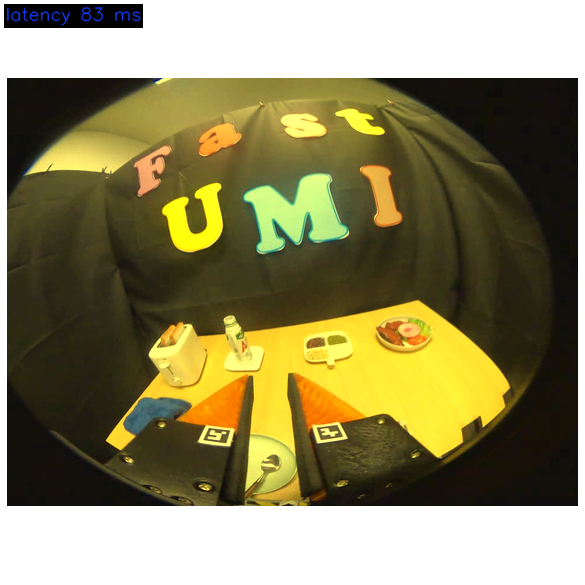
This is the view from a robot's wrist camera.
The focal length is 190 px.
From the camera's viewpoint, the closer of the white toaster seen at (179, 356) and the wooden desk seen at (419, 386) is the wooden desk.
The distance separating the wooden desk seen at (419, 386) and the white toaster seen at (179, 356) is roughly 66.9 cm.
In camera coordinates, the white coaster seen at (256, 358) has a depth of 63.0 cm.
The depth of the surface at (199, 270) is 75.4 cm.
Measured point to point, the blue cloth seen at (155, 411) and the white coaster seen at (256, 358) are 39.5 cm apart.
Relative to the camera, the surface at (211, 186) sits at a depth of 62.8 cm.
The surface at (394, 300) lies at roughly 84.0 cm from the camera.
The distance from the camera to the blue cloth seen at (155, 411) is 30.4 cm.
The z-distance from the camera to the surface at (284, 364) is 59.8 cm.
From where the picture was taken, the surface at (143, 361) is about 74.8 cm away.
